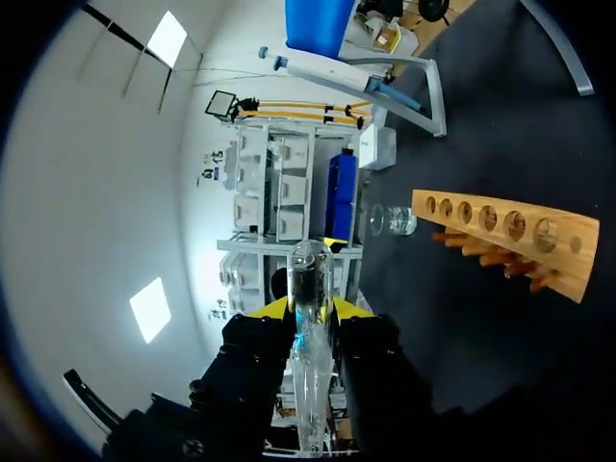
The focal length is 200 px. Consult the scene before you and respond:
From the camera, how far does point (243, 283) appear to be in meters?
1.957

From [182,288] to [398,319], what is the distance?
2.943 metres

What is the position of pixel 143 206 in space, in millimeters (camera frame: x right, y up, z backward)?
(-1768, 191, -1584)

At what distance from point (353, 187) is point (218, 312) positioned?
2556 millimetres

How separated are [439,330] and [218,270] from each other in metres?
2.694

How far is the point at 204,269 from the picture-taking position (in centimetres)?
246.3

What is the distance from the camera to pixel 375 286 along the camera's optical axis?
1.899 ft

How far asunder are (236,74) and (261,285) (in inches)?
103.10

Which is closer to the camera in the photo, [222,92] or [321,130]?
[222,92]

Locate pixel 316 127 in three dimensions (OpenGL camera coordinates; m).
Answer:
(0.035, 0.868, -1.672)

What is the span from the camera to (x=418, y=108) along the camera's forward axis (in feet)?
0.696

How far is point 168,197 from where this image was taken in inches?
80.56

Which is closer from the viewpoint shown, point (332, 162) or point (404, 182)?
point (404, 182)

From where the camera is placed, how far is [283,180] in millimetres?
1679

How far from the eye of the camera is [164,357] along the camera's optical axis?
5.410ft

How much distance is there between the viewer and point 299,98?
209.0cm

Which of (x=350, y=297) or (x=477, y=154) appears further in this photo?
(x=350, y=297)

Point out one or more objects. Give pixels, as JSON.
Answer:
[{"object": "small glass beaker", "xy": [390, 221]}]
